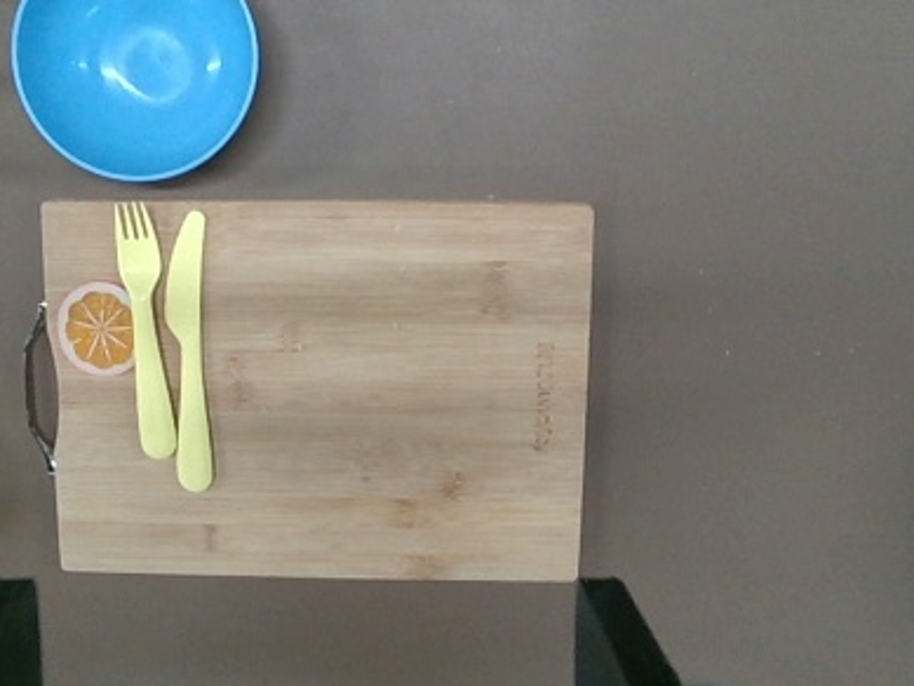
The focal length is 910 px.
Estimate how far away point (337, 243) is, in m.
0.54
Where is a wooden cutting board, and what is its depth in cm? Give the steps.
Pixel: (398, 344)
Edges: (59, 391), (586, 391)
Apparent size = 586 − 59 = 527 px
Physical size ≈ 31.9 cm
Depth = focal length × physical size / apparent size = 910 × 31.9 / 527 = 55.1 cm
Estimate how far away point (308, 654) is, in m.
0.59
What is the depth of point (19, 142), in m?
0.55
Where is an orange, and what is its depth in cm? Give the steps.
Pixel: (95, 337)
Edges: (95, 283), (95, 374)
Apparent size = 374 − 283 = 91 px
Physical size ≈ 5.6 cm
Depth = focal length × physical size / apparent size = 910 × 5.6 / 91 = 56.0 cm
